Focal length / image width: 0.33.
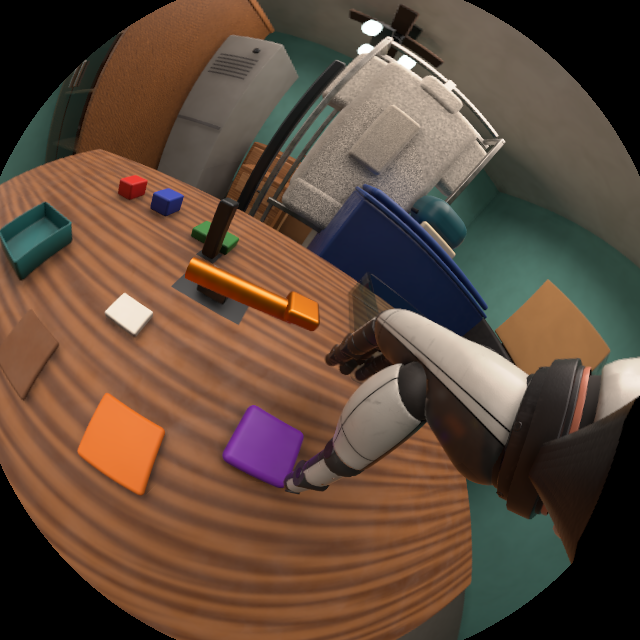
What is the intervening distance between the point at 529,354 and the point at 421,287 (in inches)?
41.19

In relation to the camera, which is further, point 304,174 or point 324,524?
point 304,174

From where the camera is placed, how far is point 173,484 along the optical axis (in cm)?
12.5

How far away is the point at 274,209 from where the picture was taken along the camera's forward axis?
1.751 metres

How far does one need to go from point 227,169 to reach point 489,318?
349.8 cm

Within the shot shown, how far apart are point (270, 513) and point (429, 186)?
1.533m

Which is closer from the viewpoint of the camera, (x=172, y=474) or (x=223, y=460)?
(x=172, y=474)

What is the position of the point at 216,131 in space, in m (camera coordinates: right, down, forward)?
(-0.853, -1.554, 1.096)

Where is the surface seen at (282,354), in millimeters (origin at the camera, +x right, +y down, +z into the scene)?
(-58, 54, 323)

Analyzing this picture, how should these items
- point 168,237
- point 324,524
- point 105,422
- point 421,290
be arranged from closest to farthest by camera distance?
point 105,422
point 324,524
point 168,237
point 421,290

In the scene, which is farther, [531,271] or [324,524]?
[531,271]

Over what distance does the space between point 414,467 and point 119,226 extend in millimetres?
743

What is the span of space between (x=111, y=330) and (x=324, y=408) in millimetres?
319

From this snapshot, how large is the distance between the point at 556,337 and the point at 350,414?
1.722 meters

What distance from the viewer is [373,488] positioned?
241 mm

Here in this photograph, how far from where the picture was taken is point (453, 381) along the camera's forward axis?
72 mm

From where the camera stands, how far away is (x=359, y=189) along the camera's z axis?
90.5 cm

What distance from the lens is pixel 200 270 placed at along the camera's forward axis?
15.8 cm

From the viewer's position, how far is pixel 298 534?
150mm

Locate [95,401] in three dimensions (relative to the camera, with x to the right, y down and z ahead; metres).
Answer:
(-0.233, 0.085, 0.117)

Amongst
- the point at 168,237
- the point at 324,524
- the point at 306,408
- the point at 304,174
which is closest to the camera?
the point at 324,524

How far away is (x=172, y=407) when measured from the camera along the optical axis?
0.177 meters

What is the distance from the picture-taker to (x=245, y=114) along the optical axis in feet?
3.828
